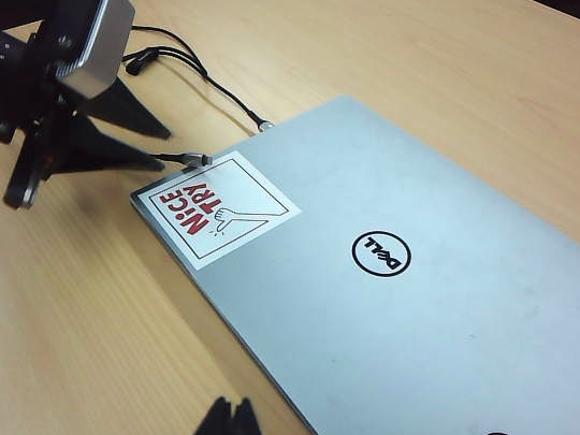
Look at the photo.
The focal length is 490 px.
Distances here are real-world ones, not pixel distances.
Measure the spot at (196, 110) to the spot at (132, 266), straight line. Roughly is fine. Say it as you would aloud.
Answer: One hundred ninety-seven millimetres
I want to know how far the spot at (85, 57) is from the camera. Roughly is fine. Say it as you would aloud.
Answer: Two hundred sixty millimetres
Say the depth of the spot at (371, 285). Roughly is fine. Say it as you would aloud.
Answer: Three hundred eighteen millimetres
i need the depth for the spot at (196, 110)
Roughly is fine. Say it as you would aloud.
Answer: Four hundred eighty-five millimetres
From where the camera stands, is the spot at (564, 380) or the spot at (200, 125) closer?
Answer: The spot at (564, 380)
